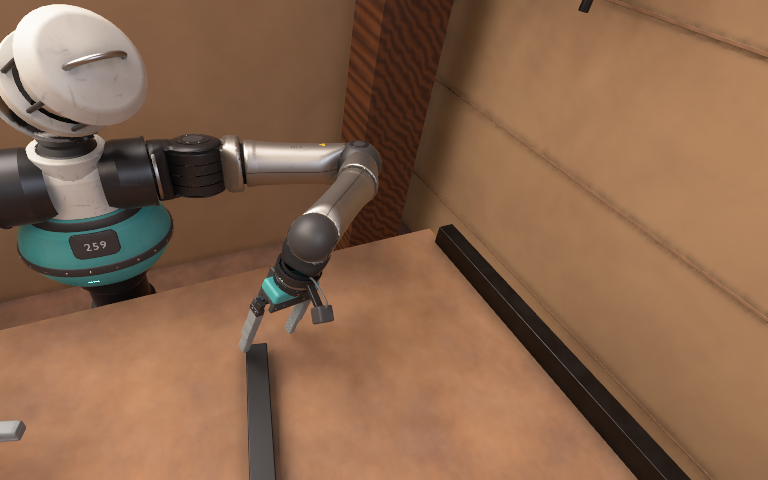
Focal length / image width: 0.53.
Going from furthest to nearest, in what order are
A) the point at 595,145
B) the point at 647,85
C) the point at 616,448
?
the point at 595,145 → the point at 647,85 → the point at 616,448

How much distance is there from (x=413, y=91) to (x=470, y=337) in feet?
3.503

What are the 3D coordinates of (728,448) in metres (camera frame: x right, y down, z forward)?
(0.967, 0.585, 1.168)

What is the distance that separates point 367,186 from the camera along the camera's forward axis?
0.699 m

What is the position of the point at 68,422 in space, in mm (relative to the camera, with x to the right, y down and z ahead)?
(-453, 262, 597)

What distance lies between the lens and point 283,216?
6.772ft

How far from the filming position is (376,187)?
28.73 inches

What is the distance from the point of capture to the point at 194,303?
0.784 meters

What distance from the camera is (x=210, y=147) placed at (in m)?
0.710

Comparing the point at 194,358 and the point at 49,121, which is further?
the point at 194,358

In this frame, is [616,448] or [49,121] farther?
[616,448]

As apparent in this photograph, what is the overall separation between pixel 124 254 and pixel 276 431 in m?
0.400

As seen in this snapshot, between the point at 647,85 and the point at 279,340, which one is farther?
the point at 647,85

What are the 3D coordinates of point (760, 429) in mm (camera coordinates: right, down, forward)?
(986, 496, 1090)

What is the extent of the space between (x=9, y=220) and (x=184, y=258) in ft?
4.572

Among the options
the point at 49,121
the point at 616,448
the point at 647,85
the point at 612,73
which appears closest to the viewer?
the point at 49,121

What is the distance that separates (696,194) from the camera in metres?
1.107

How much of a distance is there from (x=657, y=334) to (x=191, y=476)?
1311 mm

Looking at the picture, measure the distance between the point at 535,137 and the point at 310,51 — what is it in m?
0.910

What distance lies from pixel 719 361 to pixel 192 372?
1322 mm

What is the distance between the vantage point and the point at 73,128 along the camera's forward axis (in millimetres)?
535

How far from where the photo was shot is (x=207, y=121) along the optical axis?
158.4 cm

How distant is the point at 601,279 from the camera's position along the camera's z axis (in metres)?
1.406
